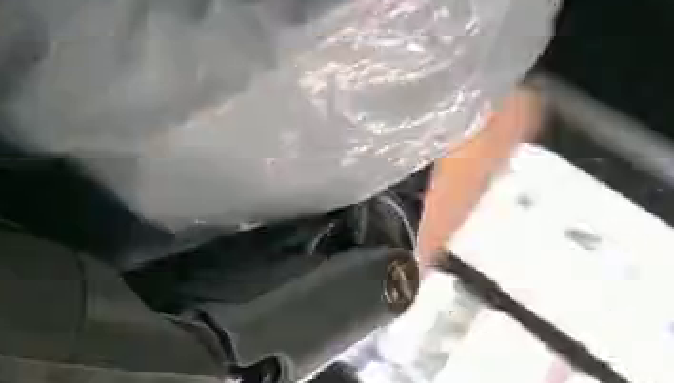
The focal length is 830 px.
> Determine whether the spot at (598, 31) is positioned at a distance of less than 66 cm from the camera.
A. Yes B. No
A.
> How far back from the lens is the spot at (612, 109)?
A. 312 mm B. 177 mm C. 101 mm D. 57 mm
A.
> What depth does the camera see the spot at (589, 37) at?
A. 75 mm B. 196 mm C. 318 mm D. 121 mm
C.
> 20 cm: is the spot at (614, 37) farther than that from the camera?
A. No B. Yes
B.
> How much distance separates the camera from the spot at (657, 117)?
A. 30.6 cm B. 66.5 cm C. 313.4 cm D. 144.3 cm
A.
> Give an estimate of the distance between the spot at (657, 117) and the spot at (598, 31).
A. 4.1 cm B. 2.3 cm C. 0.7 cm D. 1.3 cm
A.
